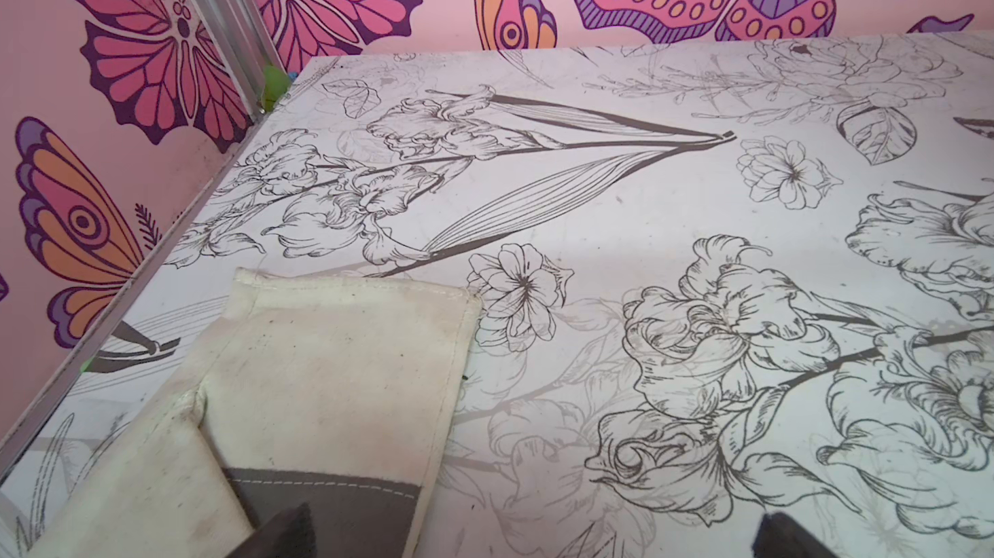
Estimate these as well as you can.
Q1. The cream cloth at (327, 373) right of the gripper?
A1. No.

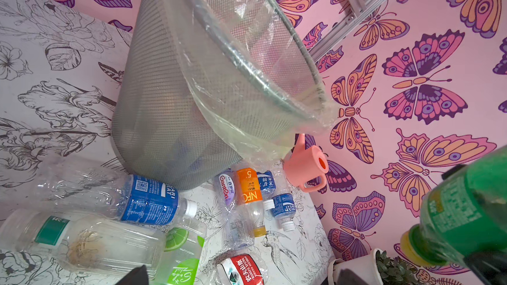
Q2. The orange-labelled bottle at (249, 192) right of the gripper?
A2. Yes.

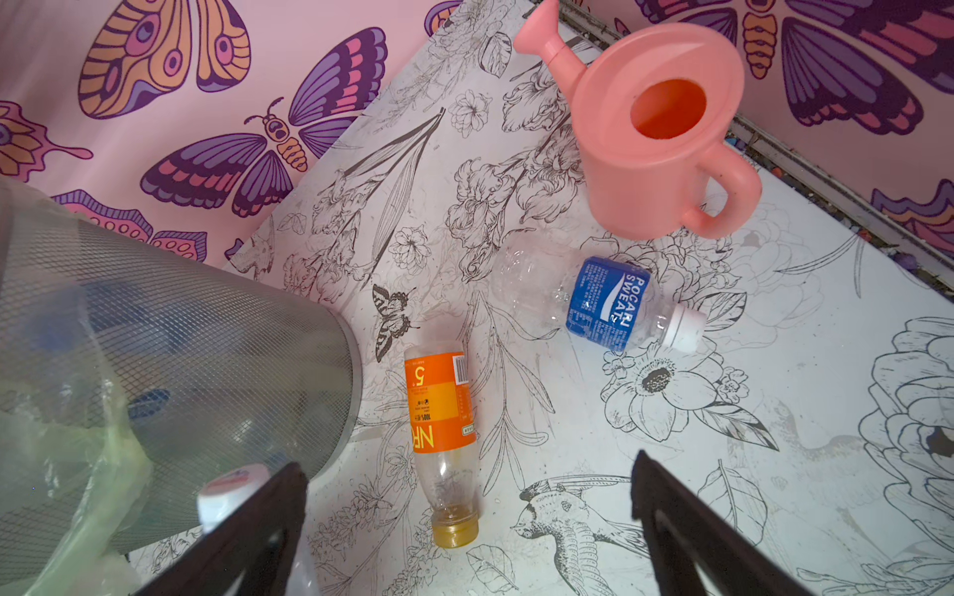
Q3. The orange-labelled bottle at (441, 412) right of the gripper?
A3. No.

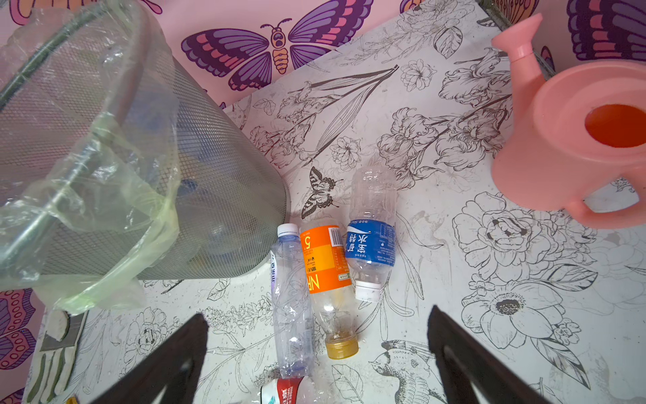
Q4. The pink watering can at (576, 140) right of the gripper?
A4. Yes.

